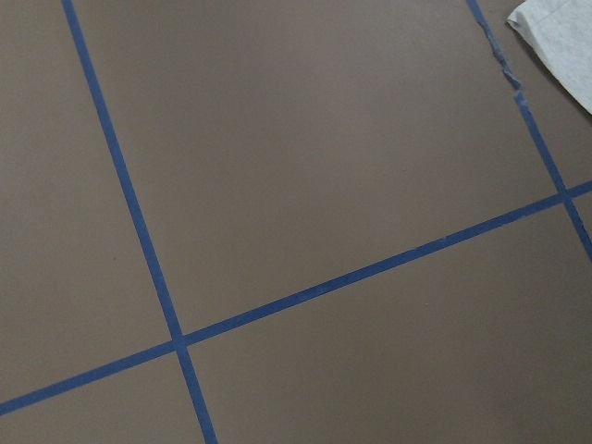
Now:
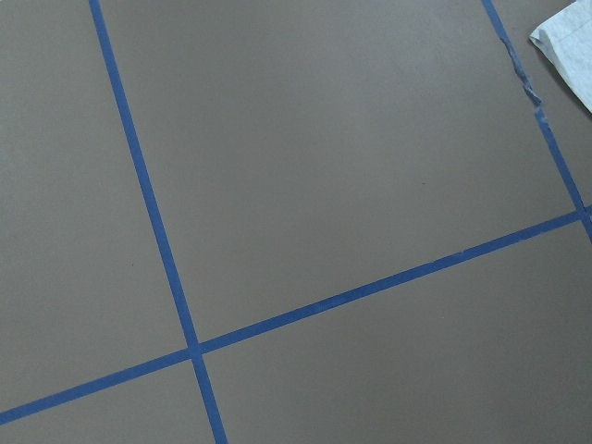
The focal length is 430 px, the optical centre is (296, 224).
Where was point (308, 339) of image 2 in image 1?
[293, 328]
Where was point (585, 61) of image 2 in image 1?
[565, 44]
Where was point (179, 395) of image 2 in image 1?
[165, 387]
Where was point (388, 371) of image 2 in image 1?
[374, 357]
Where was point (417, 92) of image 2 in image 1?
[397, 79]
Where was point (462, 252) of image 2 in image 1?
[444, 238]
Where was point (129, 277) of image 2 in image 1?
[112, 272]
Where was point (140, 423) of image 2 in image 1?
[126, 416]
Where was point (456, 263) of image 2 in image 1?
[439, 248]
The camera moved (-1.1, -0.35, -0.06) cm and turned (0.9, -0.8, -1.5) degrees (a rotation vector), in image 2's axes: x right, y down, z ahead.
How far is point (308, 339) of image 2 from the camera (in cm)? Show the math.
In image 1: (293, 328)
Lens distortion: small
Corrected for the turn = (293, 328) rotated by (-0.9, 0.8, 1.5) degrees = (296, 335)
Shift in x = 296 - 308 = -12 px
Pixels from centre = 296 - 296 = 0 px
Depth = (focal length * move right - pixels from centre * move ahead) / shift = (430 * (-1.1) - 0 * (-0.06)) / (-12) = (-473 - 0) / (-12) = -473 / (-12) = 39.4 cm
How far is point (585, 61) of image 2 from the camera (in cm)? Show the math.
In image 1: (565, 44)
Lens distortion: small
Corrected for the turn = (565, 44) rotated by (-0.9, 0.8, 1.5) degrees = (576, 57)
Shift in x = 576 - 585 = -9 px, too small to triangulate
Estimated depth ≈ 45.7 cm
